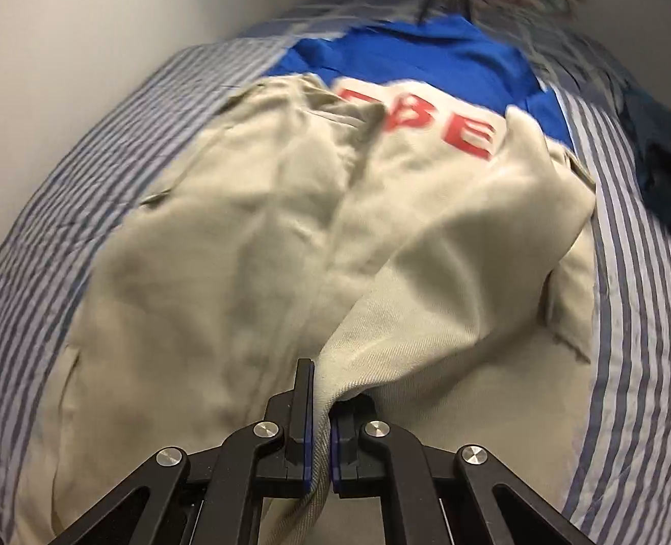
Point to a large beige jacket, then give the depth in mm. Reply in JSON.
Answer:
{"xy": [244, 264], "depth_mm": 162}

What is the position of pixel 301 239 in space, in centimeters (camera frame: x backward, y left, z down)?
(-16.8, 1.8, -1.8)

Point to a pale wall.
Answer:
(45,50)

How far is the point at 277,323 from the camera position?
15.2cm

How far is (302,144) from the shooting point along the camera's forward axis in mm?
193

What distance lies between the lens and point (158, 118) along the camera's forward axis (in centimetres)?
31.3

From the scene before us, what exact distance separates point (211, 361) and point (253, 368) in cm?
2.3

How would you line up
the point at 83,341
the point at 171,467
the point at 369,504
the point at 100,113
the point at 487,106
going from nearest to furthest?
the point at 171,467, the point at 369,504, the point at 83,341, the point at 487,106, the point at 100,113

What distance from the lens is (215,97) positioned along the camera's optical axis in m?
0.31

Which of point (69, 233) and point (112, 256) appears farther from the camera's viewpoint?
point (69, 233)

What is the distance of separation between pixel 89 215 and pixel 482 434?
35.9 centimetres

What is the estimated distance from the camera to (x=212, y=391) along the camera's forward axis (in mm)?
140

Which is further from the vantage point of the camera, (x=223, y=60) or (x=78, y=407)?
(x=223, y=60)

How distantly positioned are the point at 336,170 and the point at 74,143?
43.8 cm

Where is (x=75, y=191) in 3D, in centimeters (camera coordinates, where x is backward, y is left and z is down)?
(-26.7, 30.3, -10.1)

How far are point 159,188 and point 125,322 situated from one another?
99 millimetres

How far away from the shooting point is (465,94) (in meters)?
0.27

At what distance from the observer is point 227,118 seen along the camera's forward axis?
8.90 inches

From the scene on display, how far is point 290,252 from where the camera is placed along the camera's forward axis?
0.538 feet

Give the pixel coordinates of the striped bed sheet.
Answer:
(652, 356)
